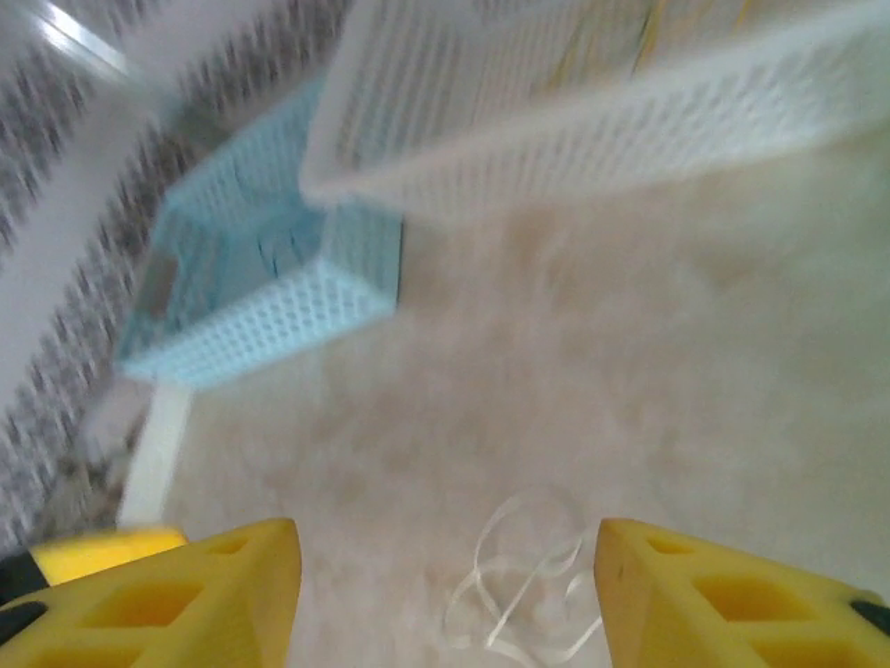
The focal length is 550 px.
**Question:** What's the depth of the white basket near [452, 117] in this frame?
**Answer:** About 43.5 cm from the camera.

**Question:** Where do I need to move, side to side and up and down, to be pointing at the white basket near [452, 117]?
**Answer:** Roughly 0.7 cm right and 4.3 cm up.

